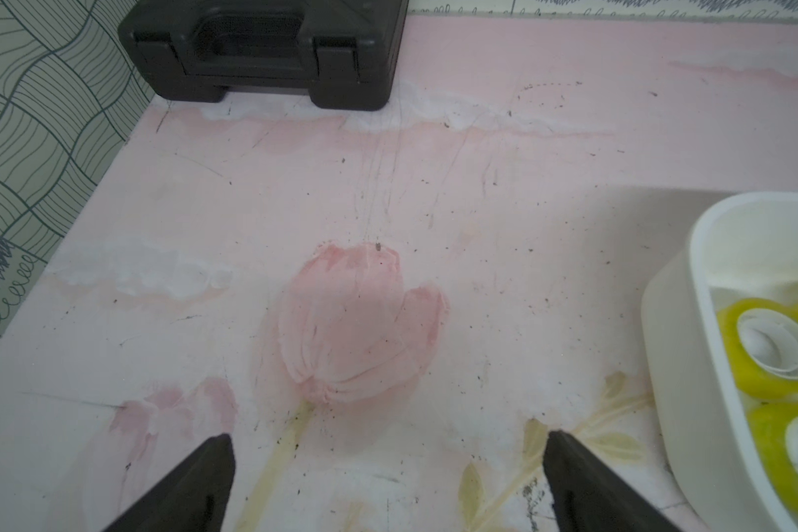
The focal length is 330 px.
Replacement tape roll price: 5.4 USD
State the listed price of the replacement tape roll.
5.4 USD
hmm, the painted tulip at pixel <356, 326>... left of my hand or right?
Left.
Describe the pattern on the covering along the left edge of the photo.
It has dark, wavy, net-like lines on a pale greenish-grey background.
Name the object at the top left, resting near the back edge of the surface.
Black plastic case
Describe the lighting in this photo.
Dim and soft
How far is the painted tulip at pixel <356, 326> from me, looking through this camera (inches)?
8.7 inches.
